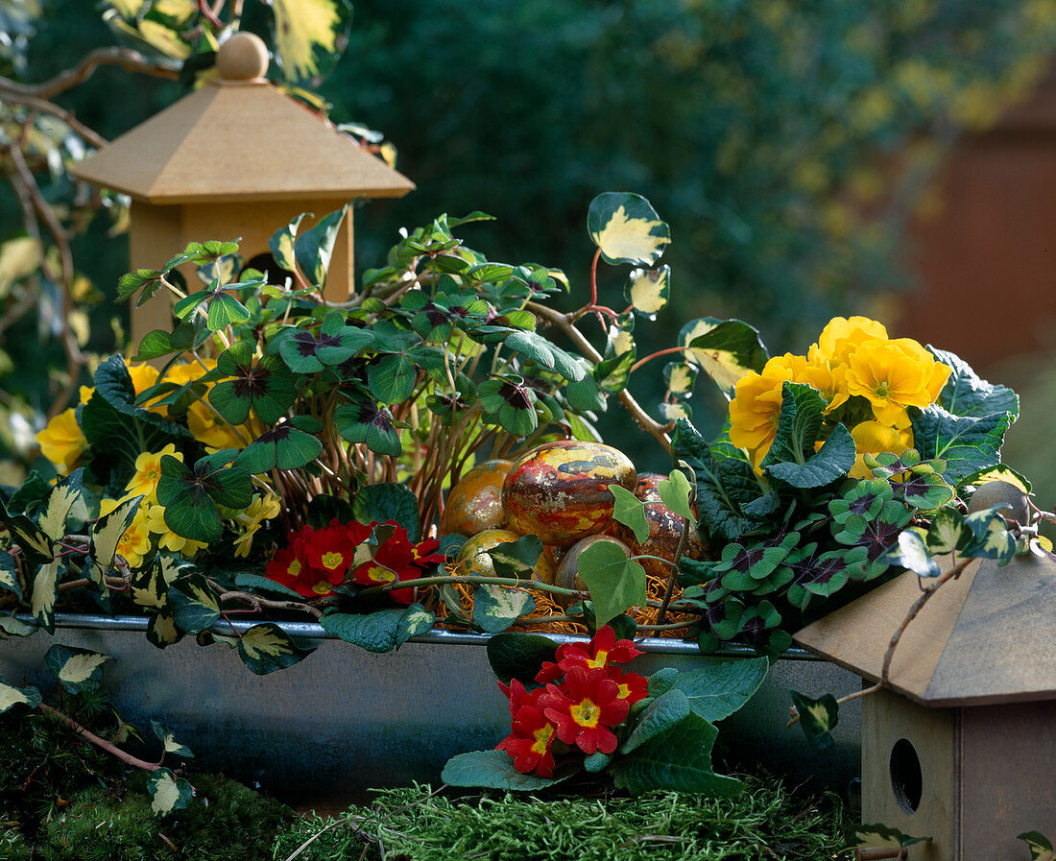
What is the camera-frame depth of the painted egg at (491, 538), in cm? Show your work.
Edges: (458, 556), (555, 566)
Real span parallel to the image plane ≈ 5.1 cm
Span in pixels = √((555 - 458)² + (566 - 556)²) = 98 px
Focal length ≈ 4250 px
Depth = focal length · real span / span in pixels = 4250 · 5.1 / 98 = 221.2 cm
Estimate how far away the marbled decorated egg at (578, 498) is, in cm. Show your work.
Edges: (502, 486), (636, 486)
Real span parallel to the image plane ≈ 7.1 cm
Span in pixels = 636 - 502 = 134 px
Depth = focal length · real span / span in pixels = 4250 · 7.1 / 134 = 225.2 cm
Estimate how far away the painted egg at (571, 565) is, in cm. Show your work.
Edges: (554, 600), (624, 543)
Real span parallel to the image plane ≈ 4.7 cm
Span in pixels = √((624 - 554)² + (600 - 543)²) = 90 px
Depth = focal length · real span / span in pixels = 4250 · 4.7 / 90 = 221.9 cm
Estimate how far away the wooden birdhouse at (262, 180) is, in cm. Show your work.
Edges: (154, 115), (346, 299)
Real span parallel to the image plane ≈ 15.1 cm
Span in pixels = √((346 - 154)² + (299 - 115)²) = 266 px
Depth = focal length · real span / span in pixels = 4250 · 15.1 / 266 = 241.3 cm
